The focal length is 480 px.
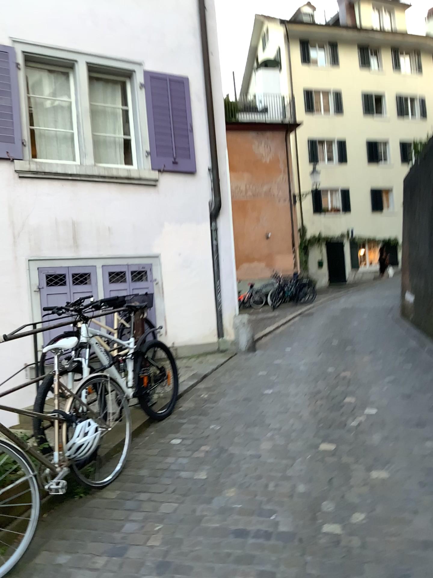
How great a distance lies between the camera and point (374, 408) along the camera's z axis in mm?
4055

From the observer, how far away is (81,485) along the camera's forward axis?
9.41ft

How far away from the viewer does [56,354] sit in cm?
294

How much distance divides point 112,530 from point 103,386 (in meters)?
0.97

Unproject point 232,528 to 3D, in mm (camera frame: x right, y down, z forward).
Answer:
(85, 1239, 2430)

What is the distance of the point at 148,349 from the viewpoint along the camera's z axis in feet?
13.6

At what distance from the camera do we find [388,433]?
139 inches

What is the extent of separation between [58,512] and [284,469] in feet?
4.47

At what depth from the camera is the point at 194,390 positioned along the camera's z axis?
4.91 meters

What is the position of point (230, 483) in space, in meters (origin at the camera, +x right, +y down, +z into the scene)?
(0.09, 1.21, 2.91)

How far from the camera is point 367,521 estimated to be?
242cm

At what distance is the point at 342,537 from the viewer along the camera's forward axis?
229cm

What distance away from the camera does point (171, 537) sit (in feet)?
7.79

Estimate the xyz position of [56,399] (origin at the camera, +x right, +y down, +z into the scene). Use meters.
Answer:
(-0.98, 0.72, 2.97)
